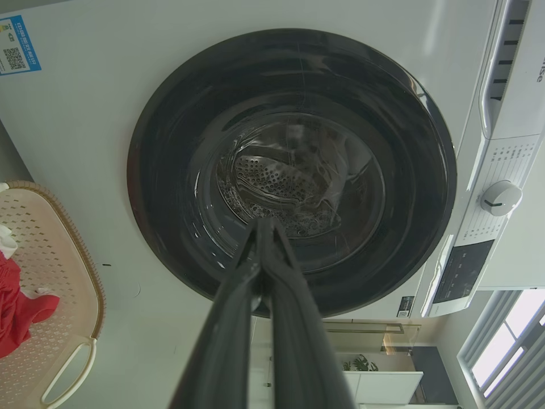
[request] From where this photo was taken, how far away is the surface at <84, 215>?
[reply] 48.2 centimetres
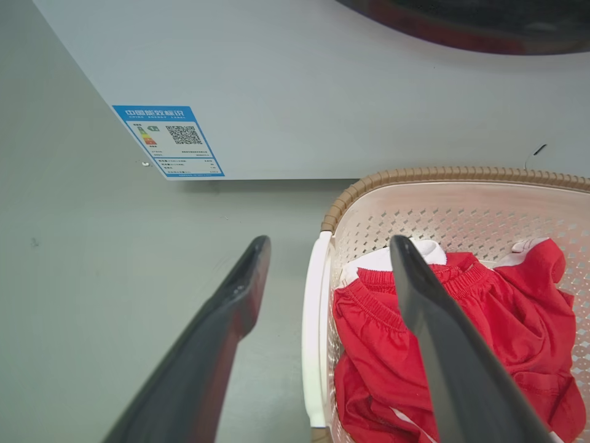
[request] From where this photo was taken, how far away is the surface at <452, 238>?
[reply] 29.3 centimetres
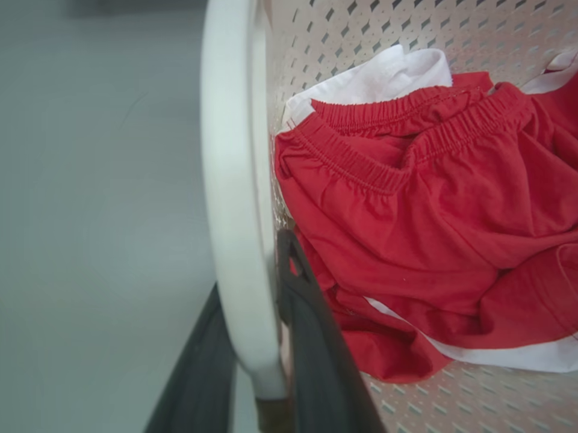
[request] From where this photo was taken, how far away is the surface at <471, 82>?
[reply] 20.4 centimetres
